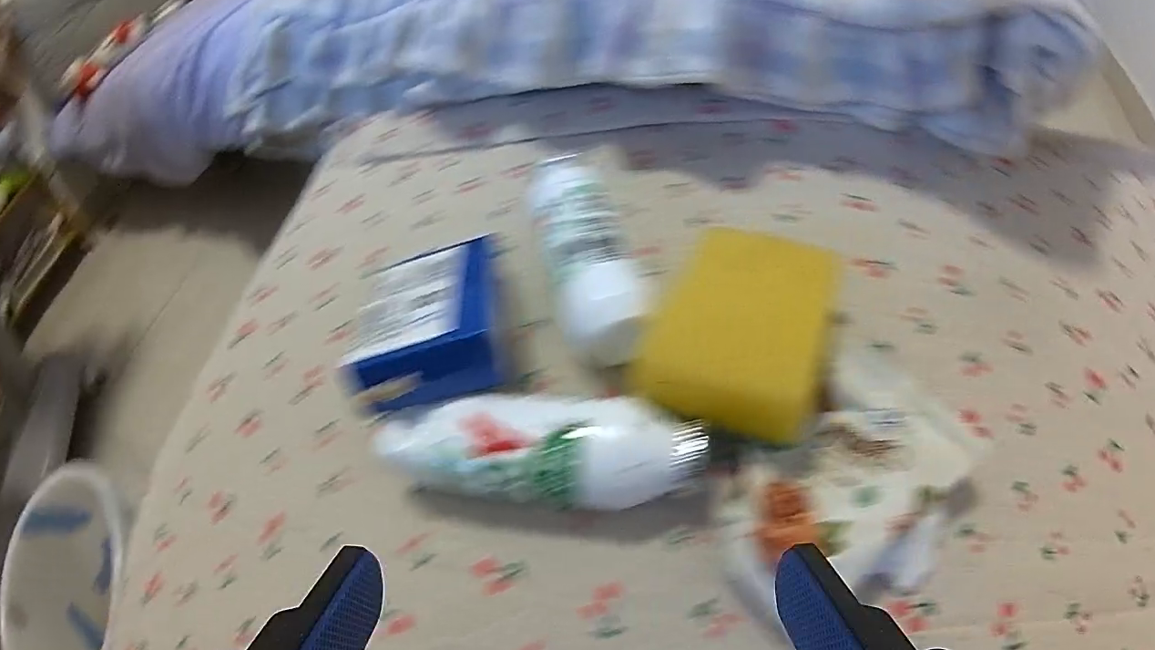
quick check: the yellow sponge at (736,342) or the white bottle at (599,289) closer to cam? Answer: the yellow sponge
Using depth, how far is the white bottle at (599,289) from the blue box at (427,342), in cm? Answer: about 6.7 centimeters
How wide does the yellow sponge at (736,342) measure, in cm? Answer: about 6.0 centimeters
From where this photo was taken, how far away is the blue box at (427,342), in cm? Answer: about 18.8 centimeters
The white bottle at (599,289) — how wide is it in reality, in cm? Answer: about 3.4 centimeters
